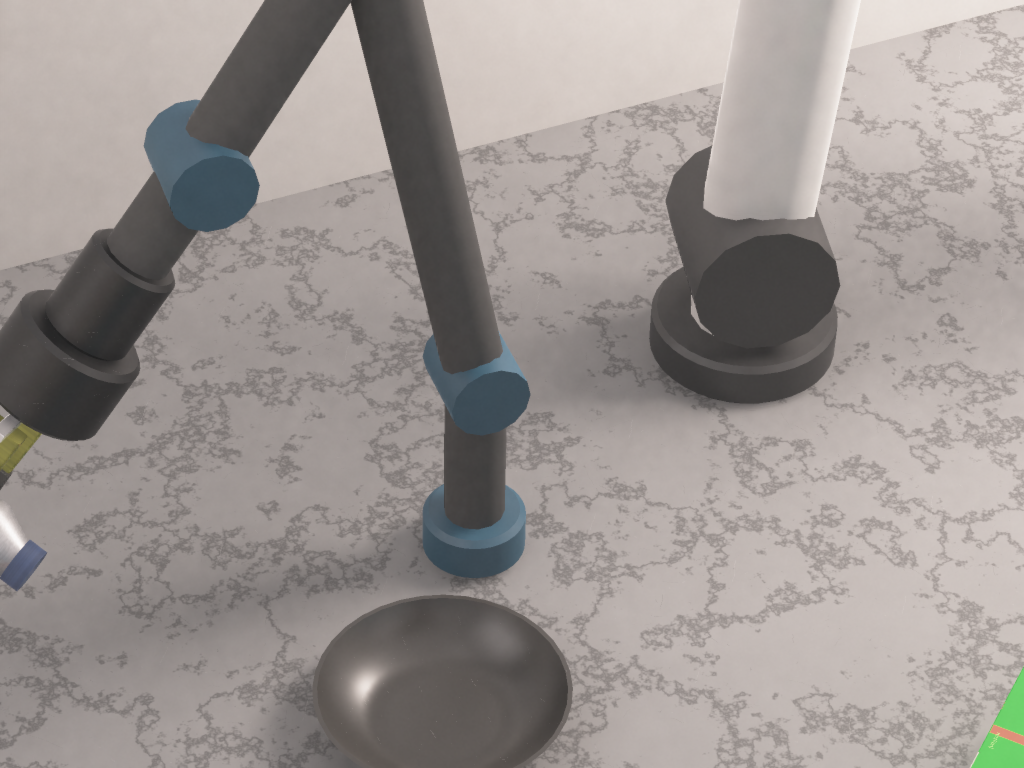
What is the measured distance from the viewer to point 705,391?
200.4 cm

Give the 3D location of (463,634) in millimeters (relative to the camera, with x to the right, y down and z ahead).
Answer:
(-31, 161, 1812)

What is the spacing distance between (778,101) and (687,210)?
0.461 feet

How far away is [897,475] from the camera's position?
1.954 m

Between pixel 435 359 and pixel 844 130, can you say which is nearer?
pixel 435 359

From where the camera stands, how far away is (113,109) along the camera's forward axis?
80.99 inches

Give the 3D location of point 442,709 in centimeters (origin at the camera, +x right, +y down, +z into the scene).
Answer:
(-4.4, 20.6, 177.7)

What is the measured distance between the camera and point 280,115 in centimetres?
212.8

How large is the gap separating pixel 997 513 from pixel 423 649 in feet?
1.362

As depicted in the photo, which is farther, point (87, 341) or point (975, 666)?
point (975, 666)

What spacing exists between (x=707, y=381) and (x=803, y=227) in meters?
0.138

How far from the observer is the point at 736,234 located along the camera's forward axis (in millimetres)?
1926

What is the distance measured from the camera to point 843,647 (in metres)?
1.830

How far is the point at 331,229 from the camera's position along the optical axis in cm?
214.9

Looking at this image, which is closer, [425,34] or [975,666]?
[425,34]

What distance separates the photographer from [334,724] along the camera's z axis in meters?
1.743

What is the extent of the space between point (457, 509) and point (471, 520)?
12 mm
